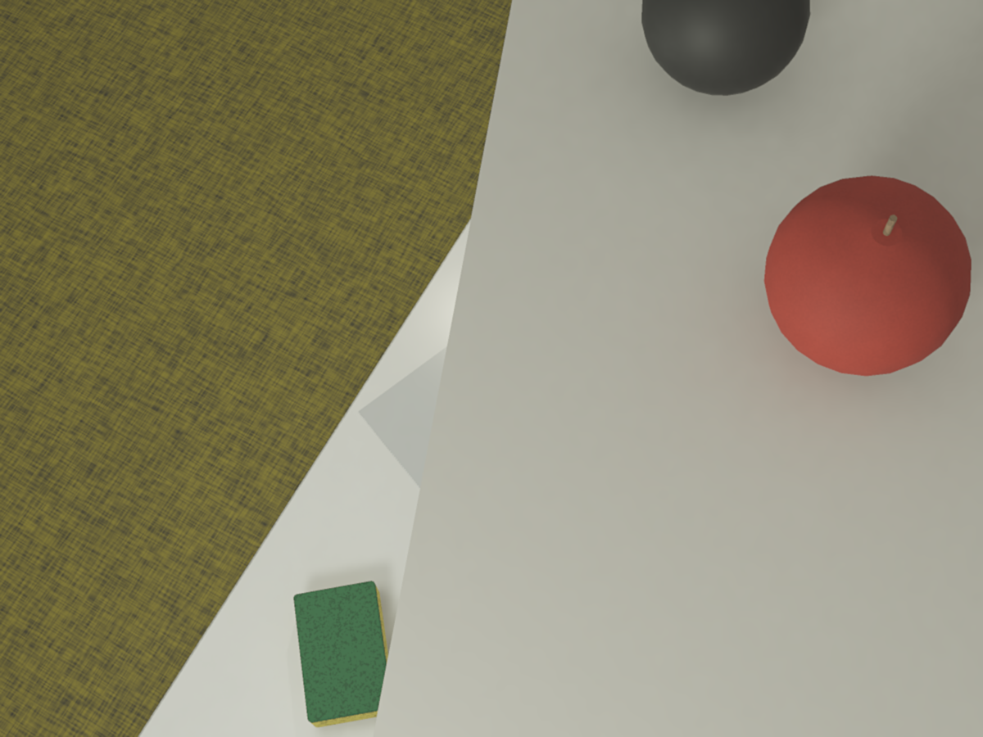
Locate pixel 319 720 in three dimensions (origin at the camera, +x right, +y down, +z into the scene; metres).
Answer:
(-0.142, 0.290, 1.134)

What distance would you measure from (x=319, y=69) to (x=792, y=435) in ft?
5.788

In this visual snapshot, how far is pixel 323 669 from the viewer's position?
3.770 ft

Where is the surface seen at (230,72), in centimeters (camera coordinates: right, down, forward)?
(-41.2, -46.8, 216.9)

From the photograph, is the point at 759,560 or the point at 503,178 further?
the point at 503,178

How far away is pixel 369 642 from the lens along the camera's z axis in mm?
1156

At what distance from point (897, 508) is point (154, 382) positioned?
159.9 cm

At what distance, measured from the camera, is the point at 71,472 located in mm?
1925

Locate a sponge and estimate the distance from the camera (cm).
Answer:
(342, 652), 115.4 cm

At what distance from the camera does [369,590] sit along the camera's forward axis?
46.19 inches

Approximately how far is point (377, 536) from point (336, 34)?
1.187m

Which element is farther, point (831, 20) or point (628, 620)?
point (831, 20)

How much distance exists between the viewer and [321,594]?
3.850 ft

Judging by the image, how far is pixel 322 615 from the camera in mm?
1167

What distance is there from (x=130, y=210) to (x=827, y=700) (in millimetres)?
1771

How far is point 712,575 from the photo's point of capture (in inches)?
19.56

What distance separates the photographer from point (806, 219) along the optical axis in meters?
0.486

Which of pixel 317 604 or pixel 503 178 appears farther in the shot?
pixel 317 604
